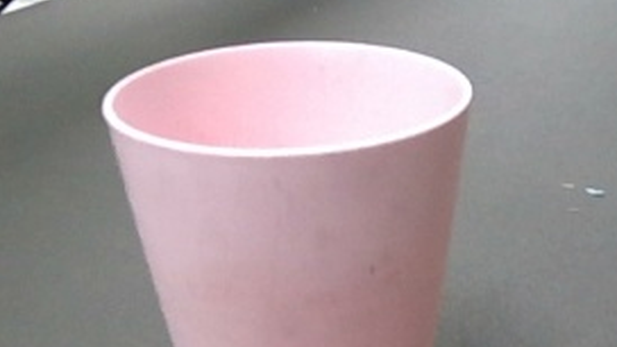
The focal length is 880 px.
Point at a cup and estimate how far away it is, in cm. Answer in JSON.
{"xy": [289, 168], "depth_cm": 15.4}
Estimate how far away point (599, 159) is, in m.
0.367
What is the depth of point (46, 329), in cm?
25.2
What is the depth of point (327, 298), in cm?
17.2
